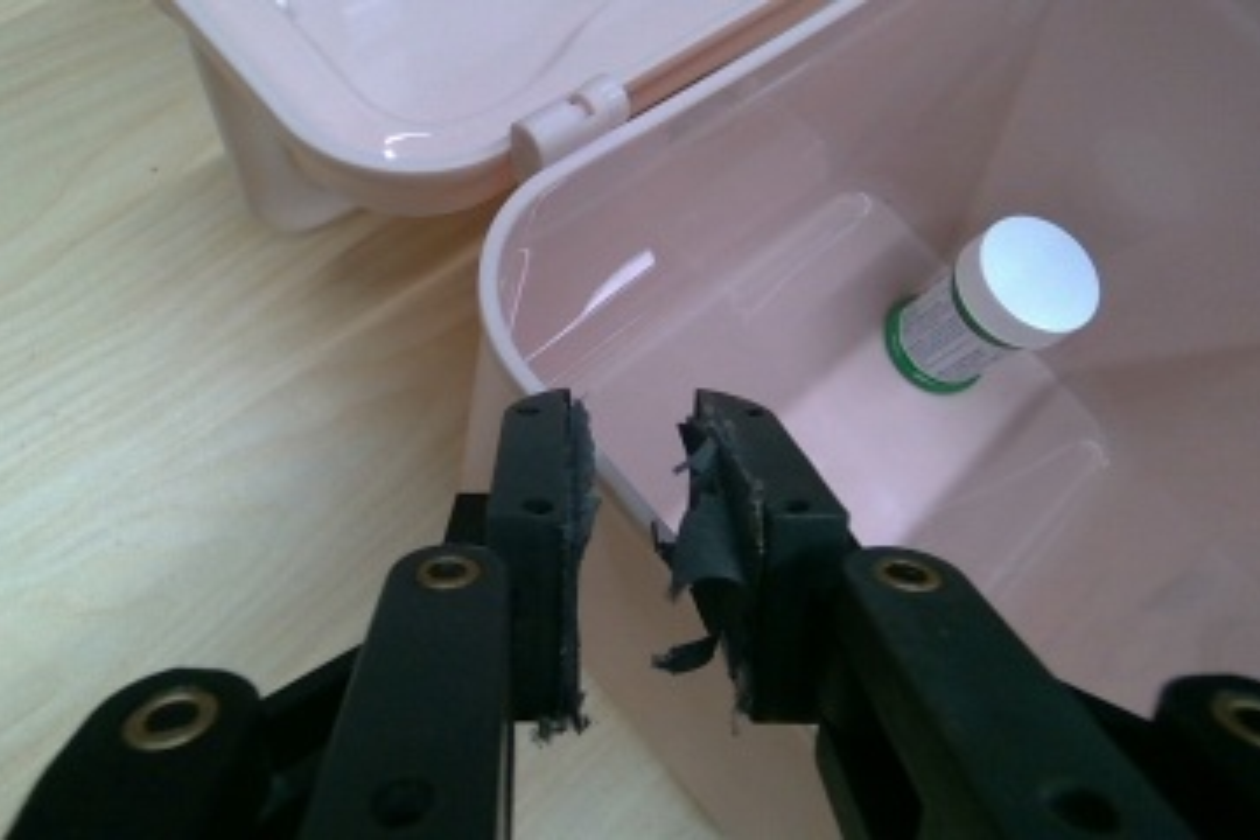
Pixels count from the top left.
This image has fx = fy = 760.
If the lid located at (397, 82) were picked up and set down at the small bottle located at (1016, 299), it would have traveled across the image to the right.
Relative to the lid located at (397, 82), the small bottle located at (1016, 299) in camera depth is farther.
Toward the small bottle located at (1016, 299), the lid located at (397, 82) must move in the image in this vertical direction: down.
